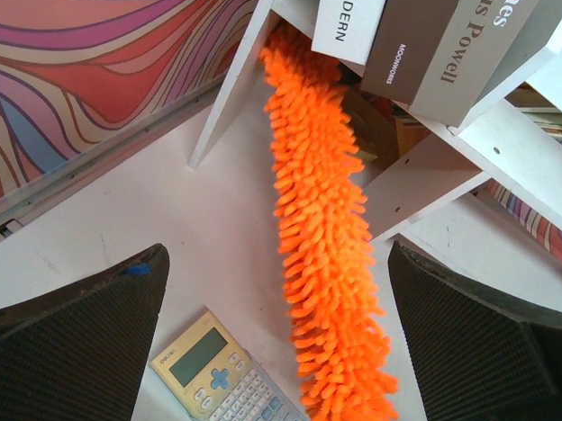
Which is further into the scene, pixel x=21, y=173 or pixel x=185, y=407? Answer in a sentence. Between pixel x=21, y=173 and pixel x=185, y=407, the greater distance from the camera belongs to pixel x=21, y=173.
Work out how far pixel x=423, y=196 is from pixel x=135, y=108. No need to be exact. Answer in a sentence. Pixel x=423, y=196 and pixel x=135, y=108 sit about 391mm from each other.
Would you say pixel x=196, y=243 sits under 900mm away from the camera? Yes
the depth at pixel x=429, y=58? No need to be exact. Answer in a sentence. The photo places pixel x=429, y=58 at a depth of 243mm.
